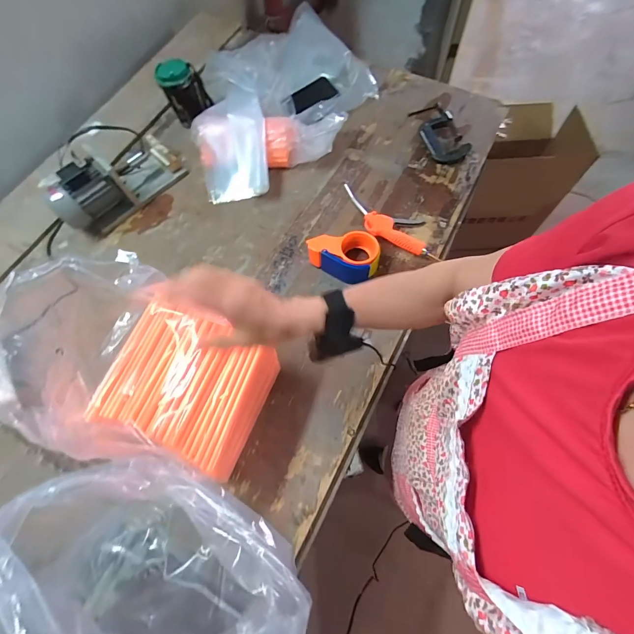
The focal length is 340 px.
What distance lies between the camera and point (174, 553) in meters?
0.54

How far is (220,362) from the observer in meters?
0.48

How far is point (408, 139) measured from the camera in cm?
84.0

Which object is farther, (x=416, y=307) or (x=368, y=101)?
(x=368, y=101)

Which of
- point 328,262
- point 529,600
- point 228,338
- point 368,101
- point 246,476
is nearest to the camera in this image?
point 529,600

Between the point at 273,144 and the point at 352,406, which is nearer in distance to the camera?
the point at 352,406

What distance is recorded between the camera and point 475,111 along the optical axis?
85.2 cm

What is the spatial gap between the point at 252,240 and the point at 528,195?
1094 mm

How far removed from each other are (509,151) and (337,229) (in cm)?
84.6

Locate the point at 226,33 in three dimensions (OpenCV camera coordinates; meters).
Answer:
(-0.283, -0.885, 1.052)

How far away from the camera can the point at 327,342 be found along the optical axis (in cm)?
42.2

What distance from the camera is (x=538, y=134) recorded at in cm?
130.5

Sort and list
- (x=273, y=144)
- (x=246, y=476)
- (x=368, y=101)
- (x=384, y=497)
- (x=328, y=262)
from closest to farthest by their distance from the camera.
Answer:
1. (x=246, y=476)
2. (x=328, y=262)
3. (x=273, y=144)
4. (x=368, y=101)
5. (x=384, y=497)

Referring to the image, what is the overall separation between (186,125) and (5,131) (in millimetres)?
466

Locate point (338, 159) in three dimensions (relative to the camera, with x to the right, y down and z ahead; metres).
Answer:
(0.053, -0.387, 0.828)

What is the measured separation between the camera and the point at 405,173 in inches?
32.04

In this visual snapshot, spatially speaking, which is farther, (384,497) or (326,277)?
(384,497)

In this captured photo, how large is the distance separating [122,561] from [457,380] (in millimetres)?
607

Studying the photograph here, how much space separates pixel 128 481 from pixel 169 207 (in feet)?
2.10

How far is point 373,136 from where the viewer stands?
0.86 meters

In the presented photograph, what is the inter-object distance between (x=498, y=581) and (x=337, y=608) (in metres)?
0.94

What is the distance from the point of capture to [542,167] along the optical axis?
1173 millimetres

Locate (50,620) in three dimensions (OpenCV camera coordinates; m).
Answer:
(-0.231, 0.263, 0.292)
